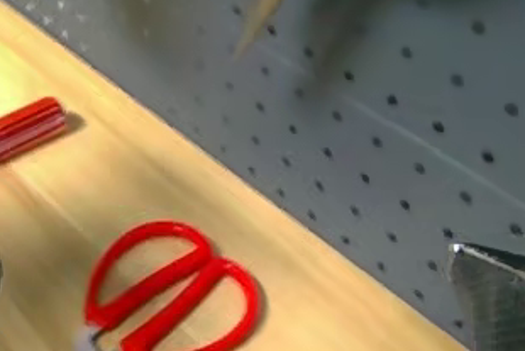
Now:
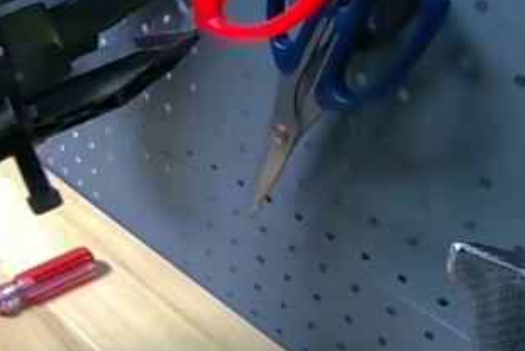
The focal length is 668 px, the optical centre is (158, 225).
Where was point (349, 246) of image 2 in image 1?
[372, 88]
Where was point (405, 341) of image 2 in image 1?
[434, 205]
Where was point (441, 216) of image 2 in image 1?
[498, 44]
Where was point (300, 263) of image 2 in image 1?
[309, 111]
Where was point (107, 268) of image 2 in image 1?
[80, 122]
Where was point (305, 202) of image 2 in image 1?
[317, 32]
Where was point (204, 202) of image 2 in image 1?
[192, 39]
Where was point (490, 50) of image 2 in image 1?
out of view
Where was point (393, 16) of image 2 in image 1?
out of view
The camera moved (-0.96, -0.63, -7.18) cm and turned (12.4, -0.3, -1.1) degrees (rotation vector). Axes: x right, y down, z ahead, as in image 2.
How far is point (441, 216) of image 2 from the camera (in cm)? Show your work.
In image 1: (498, 44)
Lens distortion: too large to triangulate
Depth ≈ 33.1 cm
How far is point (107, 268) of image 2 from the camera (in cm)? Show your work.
In image 1: (80, 122)
Lens distortion: small
Corrected for the turn = (80, 122) rotated by (-12.4, 0.3, 1.1) degrees = (85, 266)
Parallax in x = 85 - 107 = -22 px
Pixels from centre = 85 - 158 = -73 px
Depth = (focal length × move right - pixels from centre × move ahead) / parallax = (668 × (-0.96) - (-73) × (-7.18)) / (-22) = (-641.28 - 524.14) / (-22) = -1165.42 / (-22) = 53.0 cm
